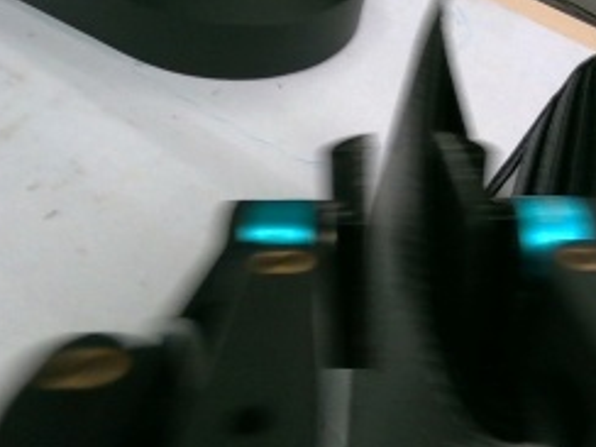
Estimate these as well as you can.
Q1. What depth does the camera see point column 20, row 145 at?
1: 63.0 centimetres
2: 30.2 centimetres
3: 20.9 centimetres
4: 43.6 centimetres
A1. 3

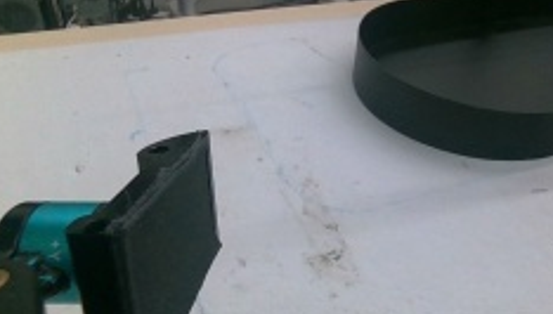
Q2. What depth does the camera see point column 268, row 93 at?
1: 21.6 centimetres
2: 44.9 centimetres
3: 64.8 centimetres
4: 31.1 centimetres
A2. 4

